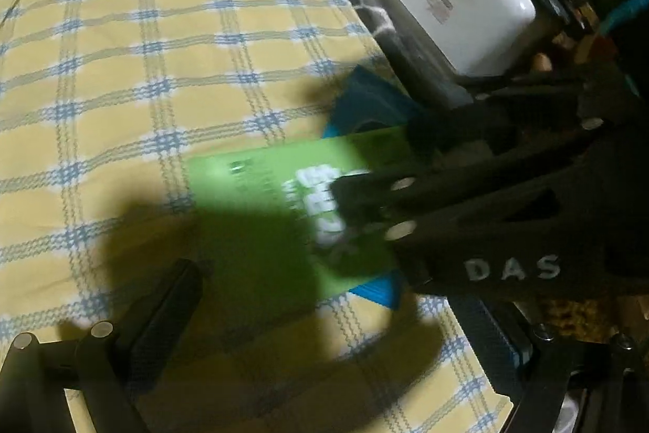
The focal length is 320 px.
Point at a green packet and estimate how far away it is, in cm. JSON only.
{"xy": [278, 245], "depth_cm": 12.7}
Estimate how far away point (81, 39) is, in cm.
12.1
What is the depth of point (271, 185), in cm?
13.5
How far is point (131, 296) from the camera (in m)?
0.096
